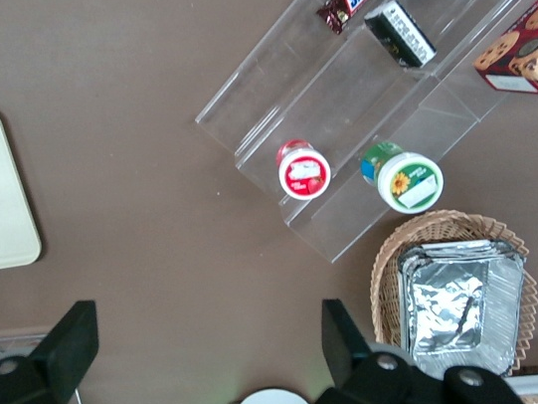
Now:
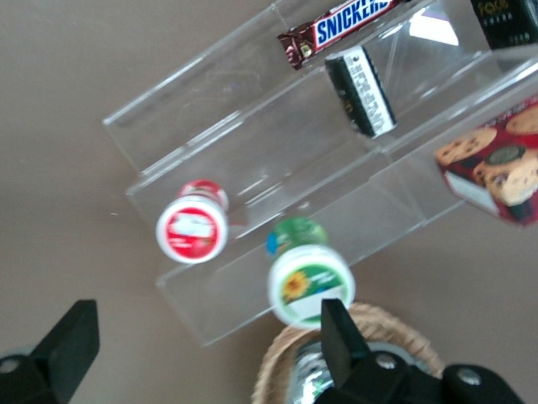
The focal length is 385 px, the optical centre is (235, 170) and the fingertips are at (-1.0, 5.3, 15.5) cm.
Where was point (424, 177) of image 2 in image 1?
[468, 85]
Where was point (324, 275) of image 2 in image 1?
[418, 170]
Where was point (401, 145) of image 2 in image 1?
[445, 66]
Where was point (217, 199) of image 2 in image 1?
[312, 149]
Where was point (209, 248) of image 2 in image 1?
[321, 183]
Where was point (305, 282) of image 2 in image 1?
[406, 179]
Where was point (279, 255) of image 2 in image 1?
[380, 168]
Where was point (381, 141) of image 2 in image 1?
[427, 68]
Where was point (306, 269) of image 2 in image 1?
[404, 170]
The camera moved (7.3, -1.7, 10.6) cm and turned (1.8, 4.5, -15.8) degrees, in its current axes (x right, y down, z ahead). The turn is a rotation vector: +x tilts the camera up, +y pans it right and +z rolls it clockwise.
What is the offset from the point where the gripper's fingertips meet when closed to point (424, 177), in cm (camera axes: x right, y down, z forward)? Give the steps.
Match in image 1: (468, 85)
Lens distortion: small, but the parallax is too slight for a reliable depth
Depth: about 32.3 cm
Right of the camera = (x - centre x) * depth / focal length = (424 - 235) * 32.3 / 385 = 15.9 cm
Down from the camera = (y - centre y) * depth / focal length = (177 - 170) * 32.3 / 385 = 0.6 cm
From the fingertips = (right, down, depth) - fingertips = (15.9, 0.6, 32.3) - (-1.0, 5.3, 15.5) = (16.9, -4.7, 16.8) cm
If I closed now, would that point be between the fingertips? no
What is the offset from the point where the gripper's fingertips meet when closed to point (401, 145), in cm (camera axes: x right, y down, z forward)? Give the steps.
Match in image 1: (445, 66)
Lens distortion: small, but the parallax is too slight for a reliable depth
Depth: about 31.8 cm
Right of the camera = (x - centre x) * depth / focal length = (401 - 235) * 31.8 / 385 = 13.7 cm
Down from the camera = (y - centre y) * depth / focal length = (145 - 170) * 31.8 / 385 = -2.1 cm
From the fingertips = (right, down, depth) - fingertips = (13.7, -2.1, 31.8) - (-1.0, 5.3, 15.5) = (14.7, -7.4, 16.3) cm
If I closed now, would that point be between the fingertips? no
